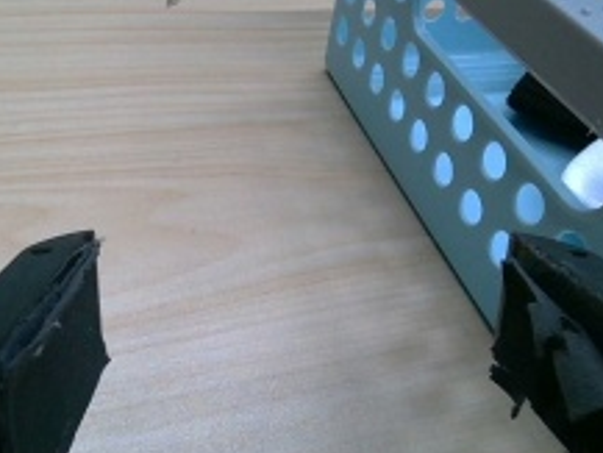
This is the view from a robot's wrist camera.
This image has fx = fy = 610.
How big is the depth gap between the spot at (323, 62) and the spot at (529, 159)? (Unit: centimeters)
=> It's 12.0 centimetres deeper.
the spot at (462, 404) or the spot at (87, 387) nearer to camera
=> The spot at (87, 387).
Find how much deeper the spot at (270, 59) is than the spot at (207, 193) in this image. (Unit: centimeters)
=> About 6.2 centimetres.
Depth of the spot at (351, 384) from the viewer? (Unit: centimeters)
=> 14.9 centimetres or so.
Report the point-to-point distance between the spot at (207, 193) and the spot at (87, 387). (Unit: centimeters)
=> Roughly 10.5 centimetres in a straight line.
